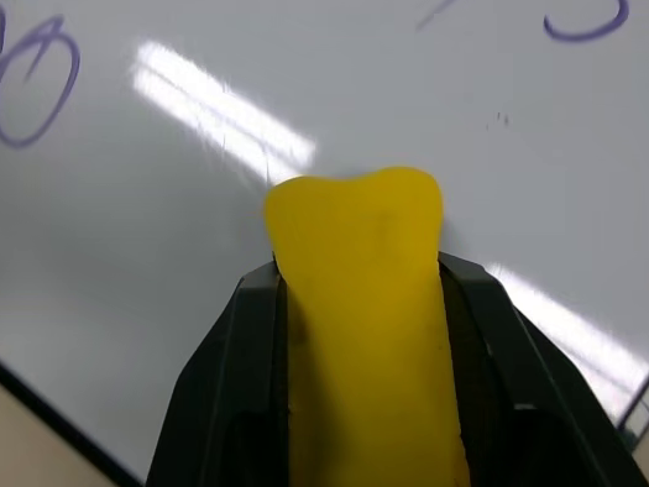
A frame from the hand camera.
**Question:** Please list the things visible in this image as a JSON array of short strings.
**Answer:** ["glossy white surface", "purple marker strokes", "yellow object", "black gripper jaws", "light reflections", "dark border edge"]

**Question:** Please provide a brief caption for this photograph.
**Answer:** Yellow object gripped before a marked whiteboard

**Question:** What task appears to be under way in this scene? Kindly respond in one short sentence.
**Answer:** The gripper appears to be holding a yellow object against a whiteboard, possibly to wipe off the purple marks.

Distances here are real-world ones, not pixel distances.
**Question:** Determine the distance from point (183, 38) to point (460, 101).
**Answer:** That's roughly 7.8 cm.

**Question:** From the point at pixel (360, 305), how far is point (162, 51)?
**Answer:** Best guess: 9.6 cm.

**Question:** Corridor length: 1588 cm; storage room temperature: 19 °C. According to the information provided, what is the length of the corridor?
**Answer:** 1588 cm

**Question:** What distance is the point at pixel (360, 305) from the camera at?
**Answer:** I'd estimate 8.9 cm.

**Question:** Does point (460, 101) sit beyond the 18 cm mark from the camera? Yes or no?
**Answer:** no

